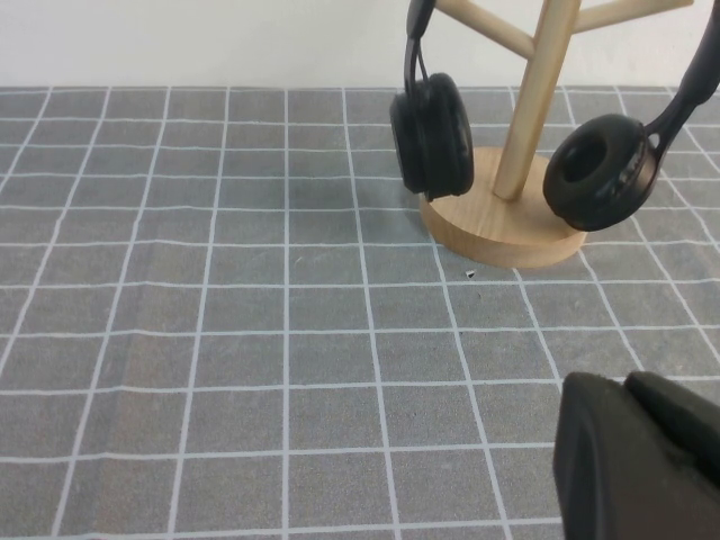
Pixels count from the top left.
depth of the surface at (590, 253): 45.4 cm.
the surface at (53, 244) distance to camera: 43.1 cm.
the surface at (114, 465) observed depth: 31.6 cm.
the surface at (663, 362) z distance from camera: 38.4 cm.
